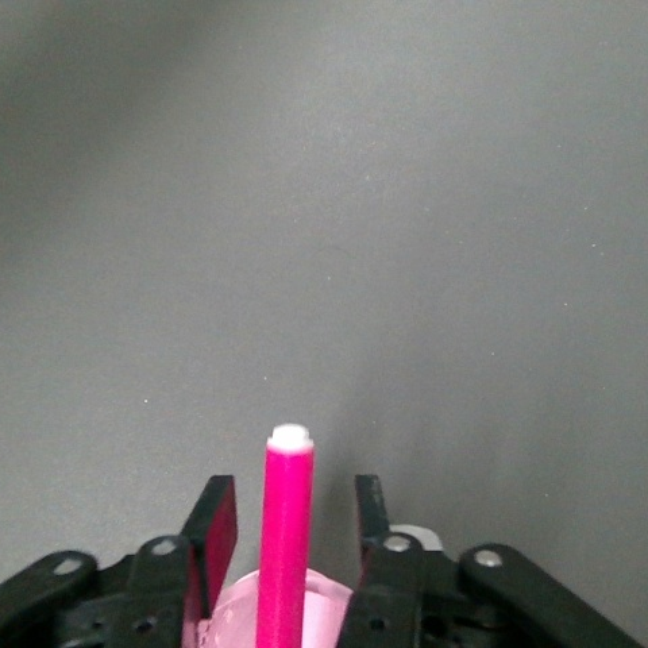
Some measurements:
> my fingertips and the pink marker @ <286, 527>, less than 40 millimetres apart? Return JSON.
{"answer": true}
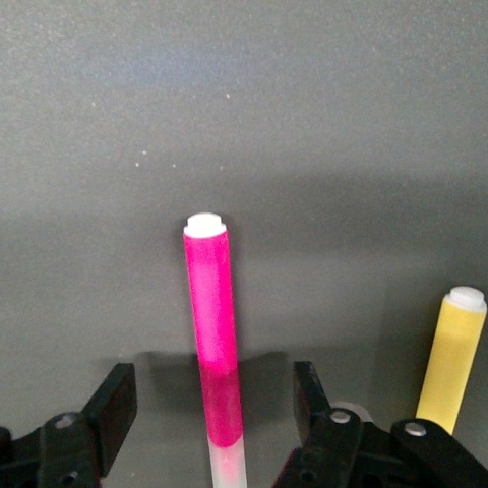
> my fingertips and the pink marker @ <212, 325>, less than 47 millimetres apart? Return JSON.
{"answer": true}
